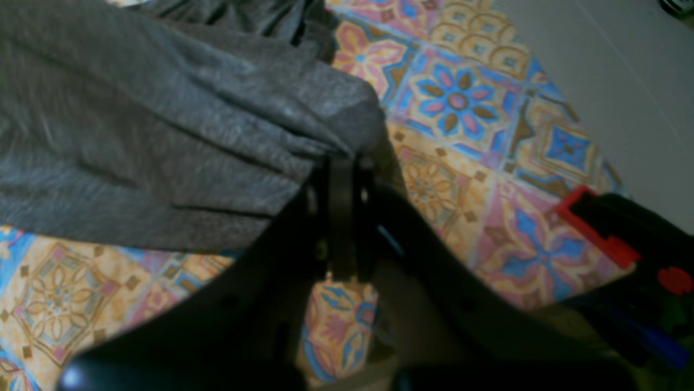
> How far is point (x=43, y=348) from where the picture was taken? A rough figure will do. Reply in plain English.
Along the camera's viewing axis, point (x=43, y=348) is 0.17 m out.
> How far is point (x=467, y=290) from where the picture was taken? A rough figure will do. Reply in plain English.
Along the camera's viewing axis, point (x=467, y=290) is 0.06 m out.
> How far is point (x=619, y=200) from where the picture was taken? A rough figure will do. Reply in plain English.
Along the camera's viewing axis, point (x=619, y=200) is 0.19 m out.
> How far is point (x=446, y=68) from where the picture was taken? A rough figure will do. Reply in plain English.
Along the camera's viewing axis, point (x=446, y=68) is 0.26 m out.
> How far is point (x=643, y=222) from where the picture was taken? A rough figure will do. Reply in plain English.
Along the camera's viewing axis, point (x=643, y=222) is 0.18 m out.
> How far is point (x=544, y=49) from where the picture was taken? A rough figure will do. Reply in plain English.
Along the camera's viewing axis, point (x=544, y=49) is 0.27 m out.
